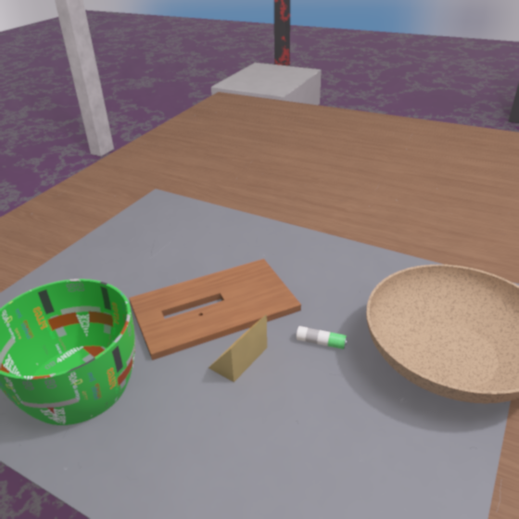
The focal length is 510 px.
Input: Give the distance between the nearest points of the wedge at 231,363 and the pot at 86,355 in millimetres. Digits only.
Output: 73
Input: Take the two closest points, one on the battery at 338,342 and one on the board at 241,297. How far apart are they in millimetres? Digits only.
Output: 32
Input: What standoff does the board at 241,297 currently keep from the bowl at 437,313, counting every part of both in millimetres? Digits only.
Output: 82
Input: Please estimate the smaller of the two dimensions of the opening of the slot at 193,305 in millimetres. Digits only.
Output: 15
